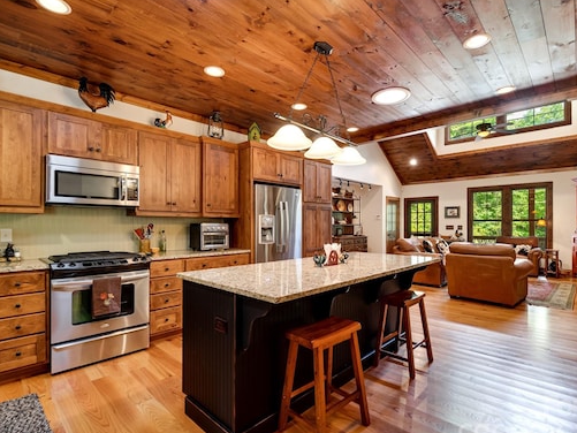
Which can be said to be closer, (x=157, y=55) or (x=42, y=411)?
(x=42, y=411)

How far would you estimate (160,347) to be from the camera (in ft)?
10.5

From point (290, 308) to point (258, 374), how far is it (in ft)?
1.43

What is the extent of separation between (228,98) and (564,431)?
4.06 meters

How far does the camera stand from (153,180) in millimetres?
3547

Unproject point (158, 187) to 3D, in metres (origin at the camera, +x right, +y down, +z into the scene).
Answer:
(-1.50, -0.34, 3.59)

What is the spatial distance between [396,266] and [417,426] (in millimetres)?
1040

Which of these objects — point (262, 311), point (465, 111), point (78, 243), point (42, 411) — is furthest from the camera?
point (465, 111)

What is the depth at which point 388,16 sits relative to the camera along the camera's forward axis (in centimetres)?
223

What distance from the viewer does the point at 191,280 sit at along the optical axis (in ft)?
6.15

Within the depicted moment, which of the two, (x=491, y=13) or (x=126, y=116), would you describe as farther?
(x=126, y=116)

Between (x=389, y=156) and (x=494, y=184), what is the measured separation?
9.36 feet

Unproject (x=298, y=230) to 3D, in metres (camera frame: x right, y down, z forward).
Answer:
(0.16, 0.22, 4.67)

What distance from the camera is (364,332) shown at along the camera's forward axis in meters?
2.75

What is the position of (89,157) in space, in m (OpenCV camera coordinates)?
(-1.98, -0.59, 3.11)

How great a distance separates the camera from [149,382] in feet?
8.16

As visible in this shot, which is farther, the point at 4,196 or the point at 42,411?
the point at 4,196

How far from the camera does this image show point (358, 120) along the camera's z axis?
458 centimetres

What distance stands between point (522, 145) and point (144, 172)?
26.5 feet

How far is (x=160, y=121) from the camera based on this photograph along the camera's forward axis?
377cm

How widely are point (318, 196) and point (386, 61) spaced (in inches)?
102

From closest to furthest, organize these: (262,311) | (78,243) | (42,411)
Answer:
(262,311)
(42,411)
(78,243)

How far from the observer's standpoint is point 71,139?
3014 mm
